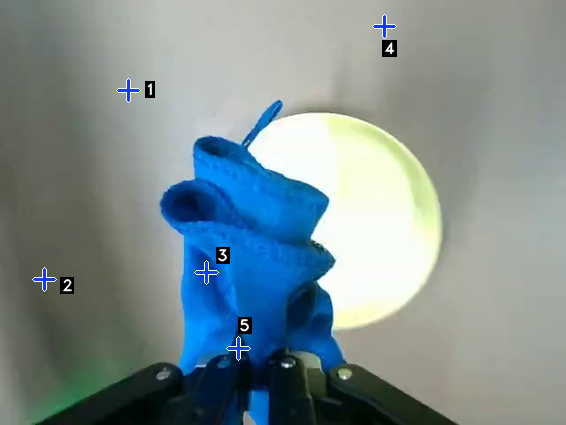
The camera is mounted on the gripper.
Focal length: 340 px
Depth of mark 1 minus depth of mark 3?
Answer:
14.5cm
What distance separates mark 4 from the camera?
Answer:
23.2cm
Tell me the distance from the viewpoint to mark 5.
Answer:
12.0cm
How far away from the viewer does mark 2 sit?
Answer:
38.2cm
